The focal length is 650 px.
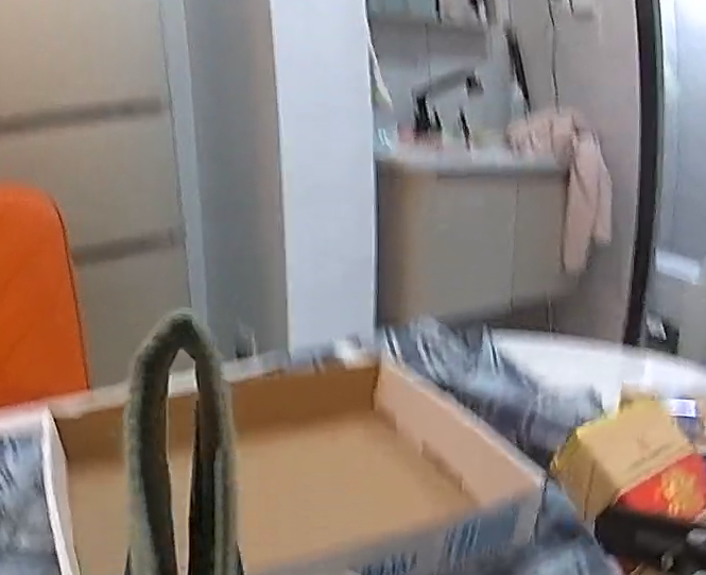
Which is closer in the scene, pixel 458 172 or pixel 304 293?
pixel 304 293

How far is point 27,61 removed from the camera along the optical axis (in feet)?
3.076

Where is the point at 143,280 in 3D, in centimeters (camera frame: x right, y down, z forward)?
(-37.6, -1.7, 113.9)

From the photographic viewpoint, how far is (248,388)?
0.430 m

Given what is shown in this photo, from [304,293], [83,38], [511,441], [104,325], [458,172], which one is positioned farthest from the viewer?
[458,172]

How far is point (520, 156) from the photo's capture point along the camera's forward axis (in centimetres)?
179.1

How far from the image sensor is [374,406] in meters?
0.478

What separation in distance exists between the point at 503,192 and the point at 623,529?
159.7cm

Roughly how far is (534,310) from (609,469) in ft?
7.320

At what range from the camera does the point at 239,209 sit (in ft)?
5.054

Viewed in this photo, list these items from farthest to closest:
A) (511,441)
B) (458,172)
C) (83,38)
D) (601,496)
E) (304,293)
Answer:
1. (458,172)
2. (304,293)
3. (83,38)
4. (511,441)
5. (601,496)

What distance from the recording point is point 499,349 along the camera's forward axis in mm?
582

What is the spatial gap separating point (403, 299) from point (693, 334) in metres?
1.368

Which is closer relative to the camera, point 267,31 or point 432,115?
point 267,31

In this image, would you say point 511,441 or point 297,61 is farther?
point 297,61

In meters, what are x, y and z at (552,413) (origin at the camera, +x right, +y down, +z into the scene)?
(0.138, 0.079, 0.423)

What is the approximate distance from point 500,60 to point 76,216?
5.615ft

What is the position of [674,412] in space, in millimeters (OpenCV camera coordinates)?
(256, 83, 458)

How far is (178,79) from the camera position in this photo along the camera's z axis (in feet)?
5.321

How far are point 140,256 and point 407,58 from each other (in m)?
1.244

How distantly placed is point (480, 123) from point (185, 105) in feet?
3.396

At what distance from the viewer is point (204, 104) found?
5.252ft

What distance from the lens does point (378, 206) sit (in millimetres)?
1643
